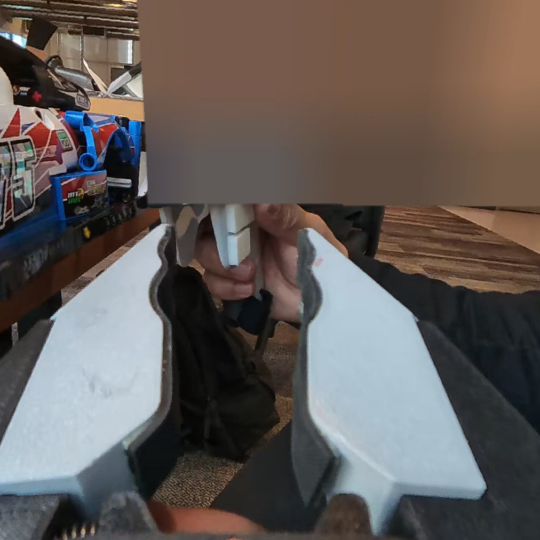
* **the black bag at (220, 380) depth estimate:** 0.905 m.
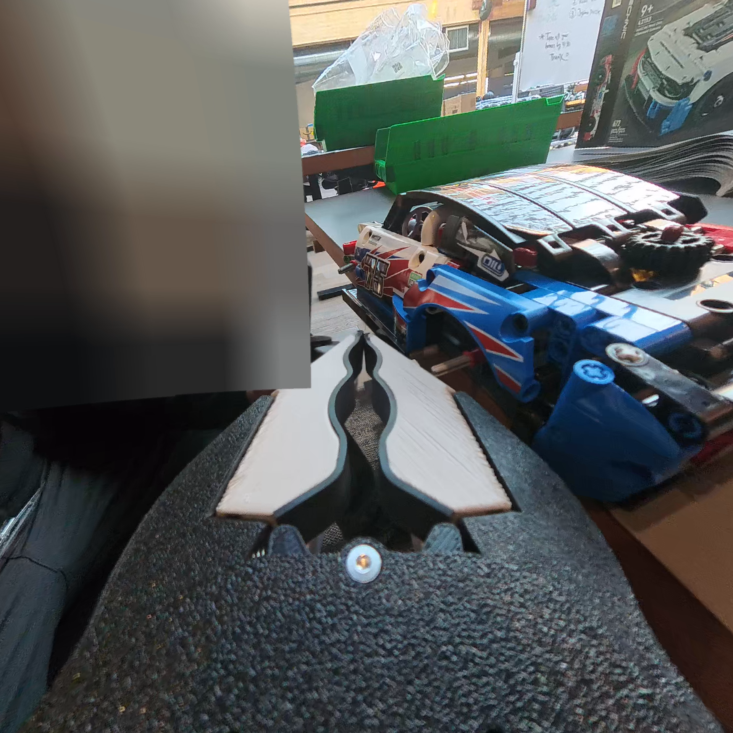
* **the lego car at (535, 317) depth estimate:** 0.086 m.
